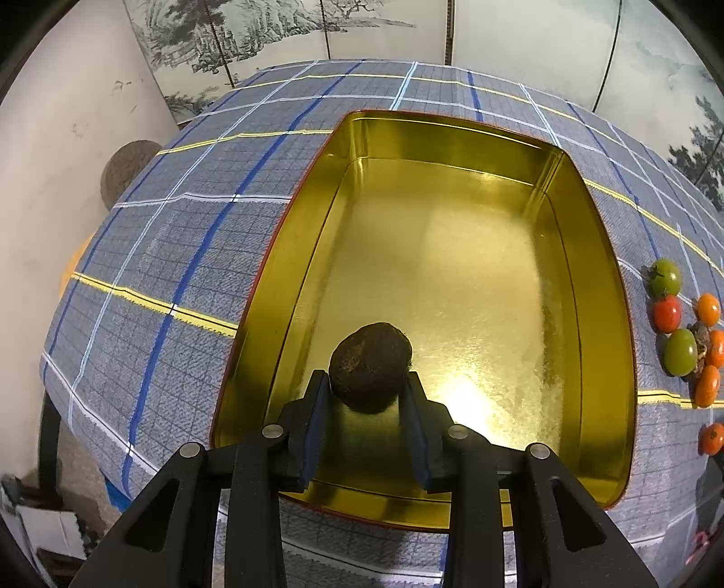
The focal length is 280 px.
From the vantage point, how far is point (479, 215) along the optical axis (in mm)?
179

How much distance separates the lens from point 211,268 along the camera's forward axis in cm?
17.8

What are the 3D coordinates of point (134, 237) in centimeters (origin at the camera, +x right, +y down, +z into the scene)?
(-23.5, -7.1, 20.8)

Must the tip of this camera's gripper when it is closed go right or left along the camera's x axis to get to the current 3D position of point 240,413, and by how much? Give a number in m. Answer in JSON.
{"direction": "left", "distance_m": 0.051}

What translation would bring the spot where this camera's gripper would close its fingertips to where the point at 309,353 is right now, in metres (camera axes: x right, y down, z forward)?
(-0.028, -0.010, 0.014)

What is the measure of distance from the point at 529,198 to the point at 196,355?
0.272 metres

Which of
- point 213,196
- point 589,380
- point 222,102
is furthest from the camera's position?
point 222,102

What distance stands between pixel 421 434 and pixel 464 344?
7.6 cm

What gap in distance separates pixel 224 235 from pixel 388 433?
179 millimetres

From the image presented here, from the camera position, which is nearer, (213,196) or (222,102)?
(213,196)

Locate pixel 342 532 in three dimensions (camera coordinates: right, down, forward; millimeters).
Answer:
(-10, 111, 103)

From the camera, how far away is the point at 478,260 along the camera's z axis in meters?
0.164

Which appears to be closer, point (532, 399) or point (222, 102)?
point (532, 399)

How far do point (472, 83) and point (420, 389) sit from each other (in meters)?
0.474

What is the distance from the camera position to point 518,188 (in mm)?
192

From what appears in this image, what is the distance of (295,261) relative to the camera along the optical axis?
14.5cm

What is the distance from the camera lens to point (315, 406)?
0.090m

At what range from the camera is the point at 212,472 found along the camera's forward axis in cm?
6.1

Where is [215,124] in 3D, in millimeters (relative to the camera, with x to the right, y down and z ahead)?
(-215, -266, 300)

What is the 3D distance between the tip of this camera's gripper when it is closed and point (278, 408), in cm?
4.6

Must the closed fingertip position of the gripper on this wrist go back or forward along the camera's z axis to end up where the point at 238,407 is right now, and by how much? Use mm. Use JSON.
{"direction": "back", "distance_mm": 30}

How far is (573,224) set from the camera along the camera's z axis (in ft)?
0.486

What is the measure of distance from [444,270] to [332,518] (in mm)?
152

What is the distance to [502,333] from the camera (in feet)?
0.467

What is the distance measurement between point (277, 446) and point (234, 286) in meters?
0.128

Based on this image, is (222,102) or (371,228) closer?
(371,228)

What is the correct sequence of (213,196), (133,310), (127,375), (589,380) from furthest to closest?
(213,196) > (133,310) > (127,375) > (589,380)
